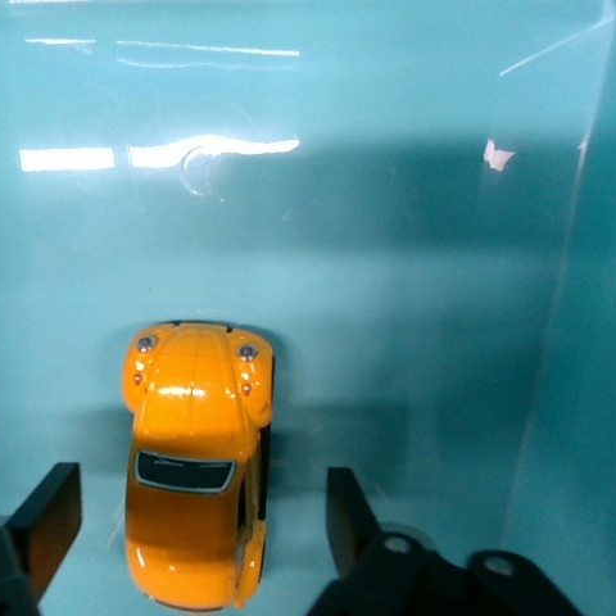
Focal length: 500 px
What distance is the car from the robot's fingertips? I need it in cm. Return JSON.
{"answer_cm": 4.5}
